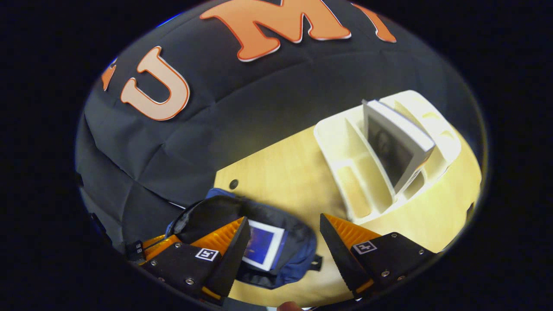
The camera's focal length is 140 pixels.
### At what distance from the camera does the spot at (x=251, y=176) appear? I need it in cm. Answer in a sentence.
Relative to the camera, the spot at (x=251, y=176) sits at a depth of 54.7 cm.

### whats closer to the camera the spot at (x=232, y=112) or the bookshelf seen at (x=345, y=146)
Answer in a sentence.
When the spot at (x=232, y=112) and the bookshelf seen at (x=345, y=146) are compared by distance to the camera, the closer is the bookshelf seen at (x=345, y=146).

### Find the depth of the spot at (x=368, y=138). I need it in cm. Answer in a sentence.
The spot at (x=368, y=138) has a depth from the camera of 23.5 cm.

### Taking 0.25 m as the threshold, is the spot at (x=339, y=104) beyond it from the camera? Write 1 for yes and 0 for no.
1

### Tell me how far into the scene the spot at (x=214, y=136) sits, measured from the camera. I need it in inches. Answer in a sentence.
The depth of the spot at (x=214, y=136) is 19.4 in.

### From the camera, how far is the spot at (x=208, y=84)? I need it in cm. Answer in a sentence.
The estimated depth of the spot at (x=208, y=84) from the camera is 30.7 cm.

